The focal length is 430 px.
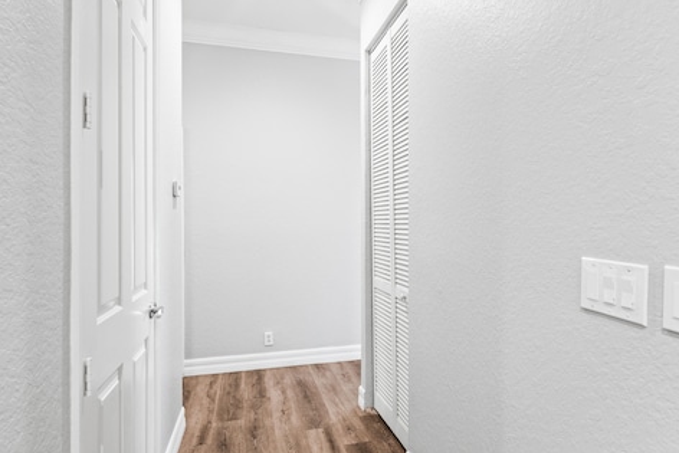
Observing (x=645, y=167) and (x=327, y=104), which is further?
(x=327, y=104)

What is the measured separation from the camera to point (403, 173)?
218 centimetres

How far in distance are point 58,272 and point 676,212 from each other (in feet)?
3.86

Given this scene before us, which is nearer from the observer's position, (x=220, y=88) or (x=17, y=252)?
(x=17, y=252)

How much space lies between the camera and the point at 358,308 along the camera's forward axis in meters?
3.81

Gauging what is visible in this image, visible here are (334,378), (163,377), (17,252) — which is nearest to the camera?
(17,252)

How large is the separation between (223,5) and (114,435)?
2.89m

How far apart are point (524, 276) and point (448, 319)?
52cm

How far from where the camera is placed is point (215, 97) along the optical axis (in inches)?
139

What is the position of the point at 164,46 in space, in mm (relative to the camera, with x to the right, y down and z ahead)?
(-821, -854, 2087)

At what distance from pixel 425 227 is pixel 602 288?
3.16 feet

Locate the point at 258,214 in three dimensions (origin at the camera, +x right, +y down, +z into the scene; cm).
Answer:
(-66, -10, 362)

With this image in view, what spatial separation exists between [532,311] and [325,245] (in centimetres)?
272

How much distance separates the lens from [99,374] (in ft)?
3.84

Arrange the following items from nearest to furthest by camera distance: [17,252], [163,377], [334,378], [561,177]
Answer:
[17,252] < [561,177] < [163,377] < [334,378]

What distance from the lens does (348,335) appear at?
3.80 metres

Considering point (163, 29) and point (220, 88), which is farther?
point (220, 88)

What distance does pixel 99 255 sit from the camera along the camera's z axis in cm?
119

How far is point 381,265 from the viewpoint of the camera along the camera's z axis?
2556 millimetres

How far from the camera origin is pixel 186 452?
2.33 metres

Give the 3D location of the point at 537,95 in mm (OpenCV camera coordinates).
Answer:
(512, -339, 1073)

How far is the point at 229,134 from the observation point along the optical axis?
11.6 ft

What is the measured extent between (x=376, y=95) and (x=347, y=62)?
1338mm
